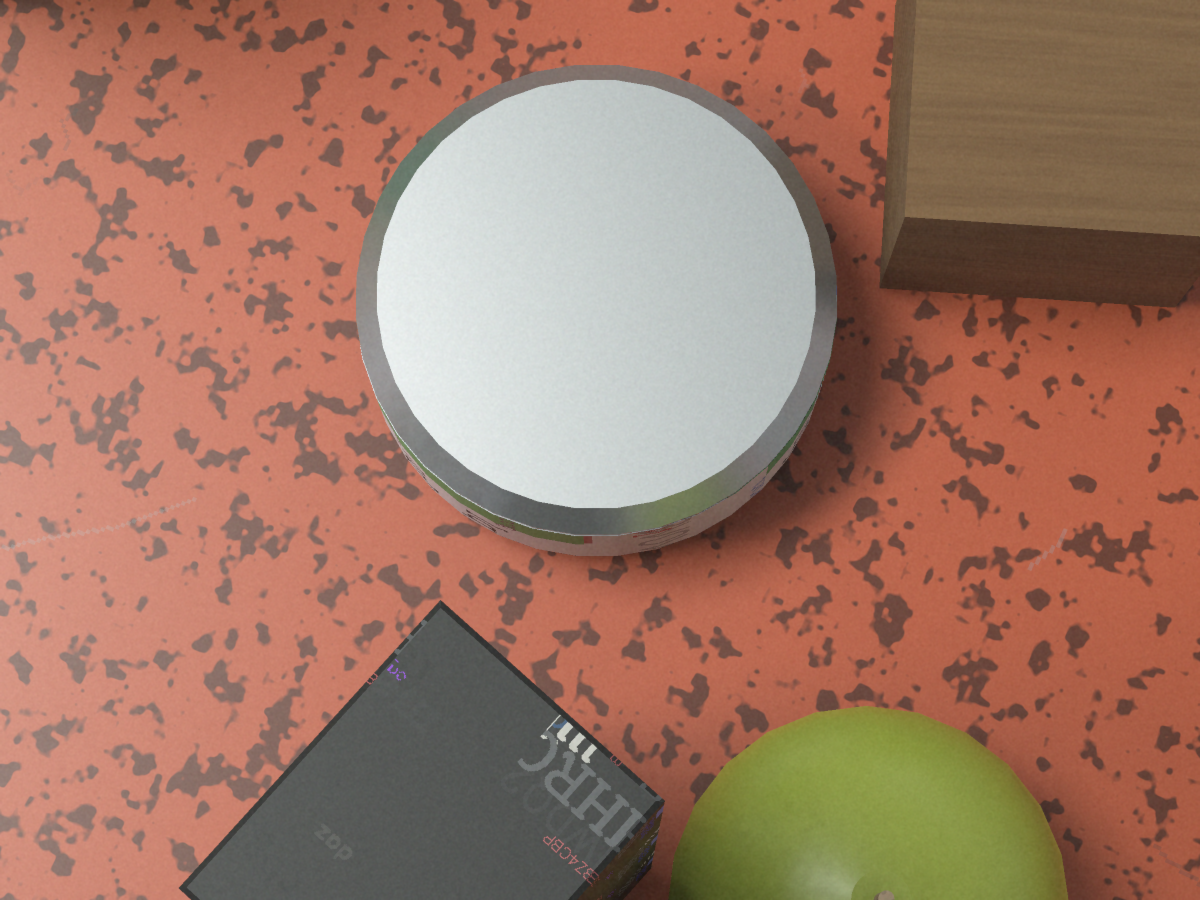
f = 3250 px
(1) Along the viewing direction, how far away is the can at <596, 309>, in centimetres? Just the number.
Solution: 56.9
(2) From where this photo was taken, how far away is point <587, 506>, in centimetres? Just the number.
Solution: 56.3
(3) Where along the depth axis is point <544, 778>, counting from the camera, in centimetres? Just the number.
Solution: 40.1
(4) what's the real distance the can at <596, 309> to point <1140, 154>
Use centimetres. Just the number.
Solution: 9.7
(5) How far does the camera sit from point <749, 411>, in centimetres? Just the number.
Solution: 56.6
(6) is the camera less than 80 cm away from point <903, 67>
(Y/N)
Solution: Y
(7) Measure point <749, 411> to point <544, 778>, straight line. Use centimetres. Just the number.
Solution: 17.4
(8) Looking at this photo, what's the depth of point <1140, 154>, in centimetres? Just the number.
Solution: 55.3
